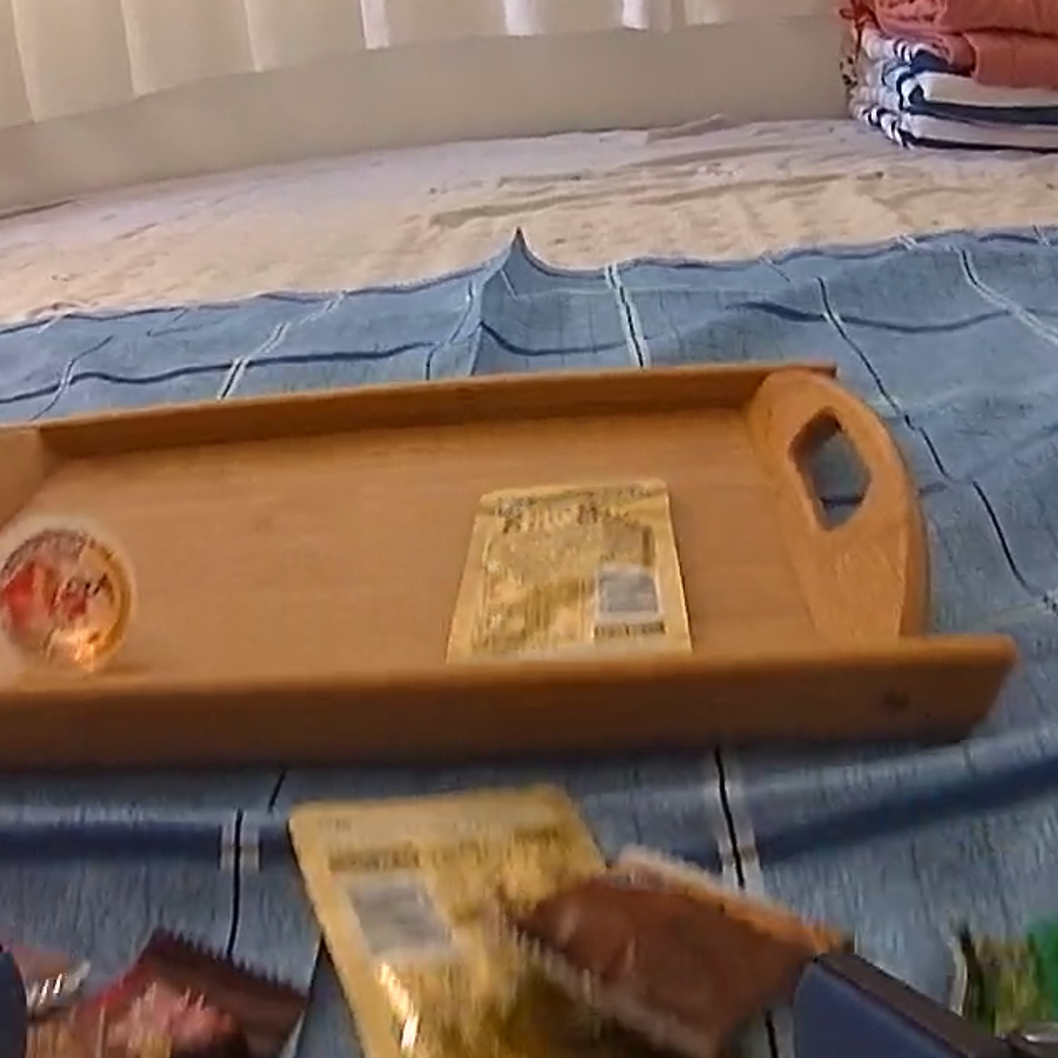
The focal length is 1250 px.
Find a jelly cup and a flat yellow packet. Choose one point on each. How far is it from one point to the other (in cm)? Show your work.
Jelly cup: at (62, 598), depth ≈ 35.1 cm
Flat yellow packet: at (575, 573), depth ≈ 36.2 cm
Gap in the image plane ≈ 14.9 cm
Depth gap = 36.2 - 35.1 = 1.1 cm
Distance = √(gap in the image plane² + depth gap²) = √(14.9² + 1.1²) = 14.9 cm
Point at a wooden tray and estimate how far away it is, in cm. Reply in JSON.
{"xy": [775, 703], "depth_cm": 28.4}
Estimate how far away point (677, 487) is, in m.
0.423
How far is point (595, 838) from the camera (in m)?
0.268
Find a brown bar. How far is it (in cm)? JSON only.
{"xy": [650, 937], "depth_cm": 21.2}
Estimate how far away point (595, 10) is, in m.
1.458
